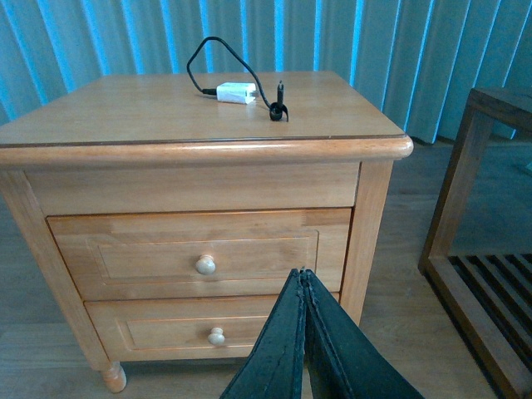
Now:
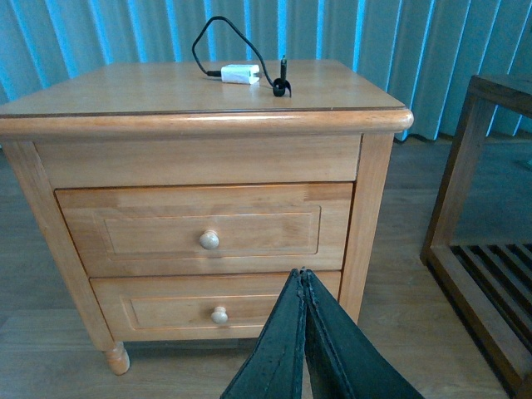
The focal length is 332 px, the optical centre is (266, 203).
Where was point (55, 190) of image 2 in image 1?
[47, 217]
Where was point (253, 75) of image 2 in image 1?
[249, 94]
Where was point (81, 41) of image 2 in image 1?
[75, 45]
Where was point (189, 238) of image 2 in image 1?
[185, 262]
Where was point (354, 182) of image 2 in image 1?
[352, 207]
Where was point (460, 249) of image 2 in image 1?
[459, 260]
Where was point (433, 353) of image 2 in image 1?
[431, 368]
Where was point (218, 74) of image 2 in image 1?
[213, 92]
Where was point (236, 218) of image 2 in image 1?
[233, 243]
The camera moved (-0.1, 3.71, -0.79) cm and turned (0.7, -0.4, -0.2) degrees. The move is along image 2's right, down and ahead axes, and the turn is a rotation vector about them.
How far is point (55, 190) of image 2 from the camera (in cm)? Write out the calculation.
In image 1: (47, 217)
Lens distortion: small
With the camera's turn undone = (47, 217) rotated by (-0.7, 0.4, 0.2) degrees = (50, 220)
Parallax in y = 220 − 190 = 30 px
Pixels from centre = 220 − 203 = 17 px
Depth = (focal length × move down − pixels from centre × move ahead) / parallax = (332 × 3.71 − 17 × (-0.79)) / 30 = (1231.72 − (-13.43)) / 30 = 1245.15 / 30 = 41.5 cm
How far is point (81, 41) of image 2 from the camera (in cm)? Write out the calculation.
In image 1: (75, 45)
Lens distortion: small
With the camera's turn undone = (75, 45) rotated by (-0.7, 0.4, 0.2) degrees = (80, 50)
Parallax in y = 50 − 41 = 9 px, too small to triangulate
Depth by eye ≈ 124.1 cm
